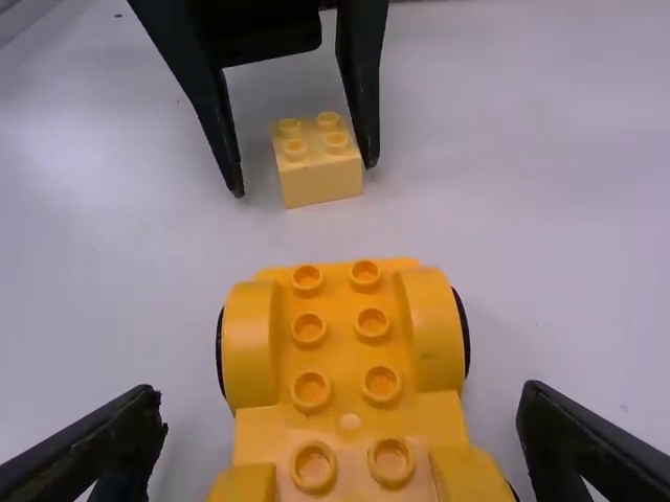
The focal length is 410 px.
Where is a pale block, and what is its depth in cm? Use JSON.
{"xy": [317, 161], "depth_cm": 15.5}
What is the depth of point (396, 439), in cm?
8.3
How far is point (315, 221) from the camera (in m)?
0.162
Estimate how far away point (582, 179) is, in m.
0.169
